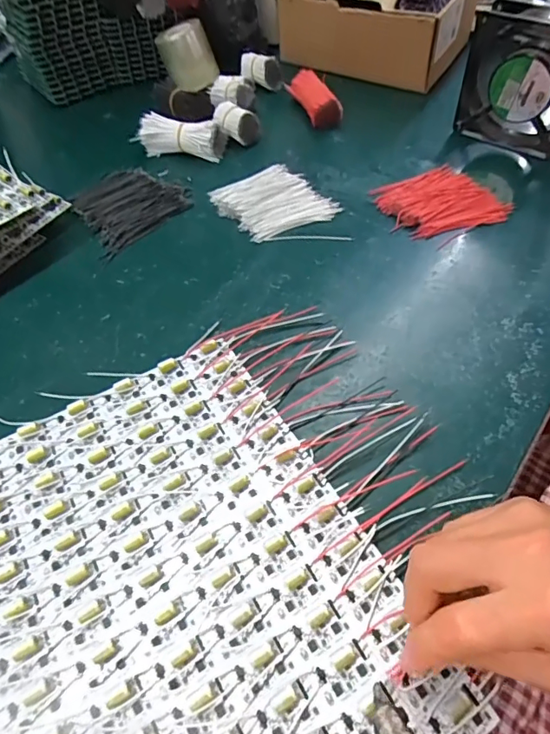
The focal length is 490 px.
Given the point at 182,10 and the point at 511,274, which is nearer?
the point at 511,274

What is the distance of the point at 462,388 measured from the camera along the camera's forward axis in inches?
13.95

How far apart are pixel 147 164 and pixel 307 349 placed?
318mm

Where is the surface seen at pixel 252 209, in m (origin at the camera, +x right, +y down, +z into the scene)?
(-0.022, -0.155, 0.487)

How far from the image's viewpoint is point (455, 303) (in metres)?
0.404

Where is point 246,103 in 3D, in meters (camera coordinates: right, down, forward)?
(-0.033, -0.306, 0.573)

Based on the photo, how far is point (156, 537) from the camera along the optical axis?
0.297 m

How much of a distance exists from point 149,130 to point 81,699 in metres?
0.526

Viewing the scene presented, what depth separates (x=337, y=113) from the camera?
0.570 meters

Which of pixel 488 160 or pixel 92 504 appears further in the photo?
pixel 488 160

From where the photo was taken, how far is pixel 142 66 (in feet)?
2.120

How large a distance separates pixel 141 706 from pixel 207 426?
160mm

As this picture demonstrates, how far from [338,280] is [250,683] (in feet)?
0.983

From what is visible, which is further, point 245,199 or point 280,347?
point 245,199

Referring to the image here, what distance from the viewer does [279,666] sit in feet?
0.836

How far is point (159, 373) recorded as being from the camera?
0.373m

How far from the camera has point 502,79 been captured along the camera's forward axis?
1.611 ft

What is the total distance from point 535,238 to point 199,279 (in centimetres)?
30.6

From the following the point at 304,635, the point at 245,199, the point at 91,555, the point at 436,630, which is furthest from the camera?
the point at 245,199

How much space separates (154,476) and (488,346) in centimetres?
26.1

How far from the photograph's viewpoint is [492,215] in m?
0.469

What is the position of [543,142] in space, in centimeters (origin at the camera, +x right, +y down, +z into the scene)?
(28.0, -23.4, 51.5)

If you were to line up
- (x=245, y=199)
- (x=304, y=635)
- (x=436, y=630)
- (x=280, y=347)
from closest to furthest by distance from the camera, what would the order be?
(x=436, y=630) → (x=304, y=635) → (x=280, y=347) → (x=245, y=199)
